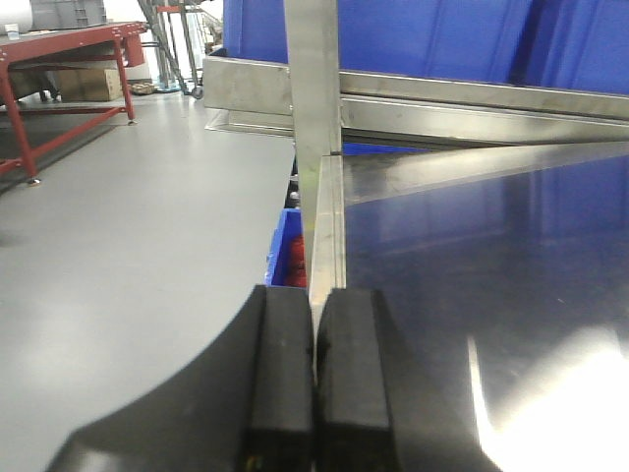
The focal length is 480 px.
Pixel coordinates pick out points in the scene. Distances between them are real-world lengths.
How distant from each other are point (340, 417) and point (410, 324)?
0.893 feet

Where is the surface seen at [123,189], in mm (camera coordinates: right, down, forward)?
(-919, -122, 2483)

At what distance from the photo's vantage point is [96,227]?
6.880 feet

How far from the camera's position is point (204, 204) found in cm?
226.3

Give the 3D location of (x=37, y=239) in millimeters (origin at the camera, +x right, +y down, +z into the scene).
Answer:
(-1102, 109, 2026)

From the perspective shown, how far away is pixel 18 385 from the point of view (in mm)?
1266

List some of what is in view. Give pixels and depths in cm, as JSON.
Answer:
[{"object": "grey floor", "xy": [129, 217], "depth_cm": 217.7}]

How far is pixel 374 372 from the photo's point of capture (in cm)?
8.2

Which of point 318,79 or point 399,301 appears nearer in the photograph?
point 399,301

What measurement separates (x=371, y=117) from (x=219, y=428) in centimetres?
60.9

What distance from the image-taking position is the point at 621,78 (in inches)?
27.39

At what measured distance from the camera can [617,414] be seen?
0.25 metres

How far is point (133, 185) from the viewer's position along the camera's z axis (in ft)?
8.32

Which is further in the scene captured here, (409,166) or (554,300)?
(409,166)

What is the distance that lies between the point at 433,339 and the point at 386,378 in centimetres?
25.2

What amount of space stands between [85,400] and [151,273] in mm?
578

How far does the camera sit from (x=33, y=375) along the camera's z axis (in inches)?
51.27

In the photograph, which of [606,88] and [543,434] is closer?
[543,434]
